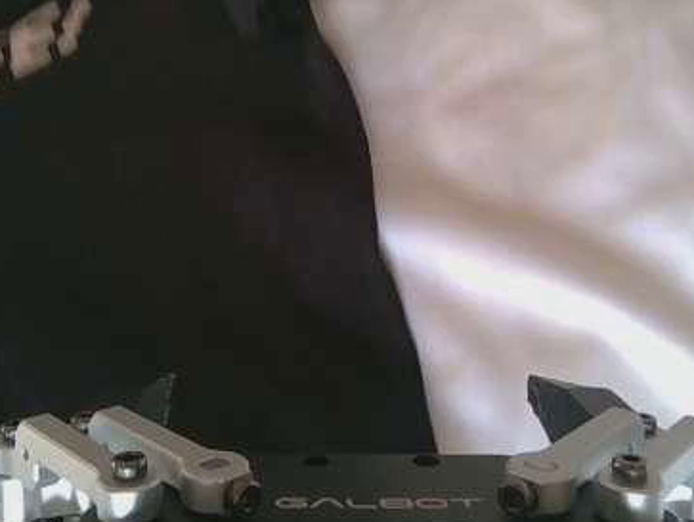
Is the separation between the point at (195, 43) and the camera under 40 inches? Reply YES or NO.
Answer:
YES
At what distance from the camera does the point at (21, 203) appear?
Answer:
approximately 16.2 inches
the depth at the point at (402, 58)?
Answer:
approximately 14.7 inches
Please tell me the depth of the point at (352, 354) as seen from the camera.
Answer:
approximately 12.1 inches
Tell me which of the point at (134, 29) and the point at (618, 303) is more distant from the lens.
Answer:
the point at (134, 29)
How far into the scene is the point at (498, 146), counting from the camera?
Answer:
approximately 12.7 inches
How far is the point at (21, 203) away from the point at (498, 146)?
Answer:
approximately 10.4 inches
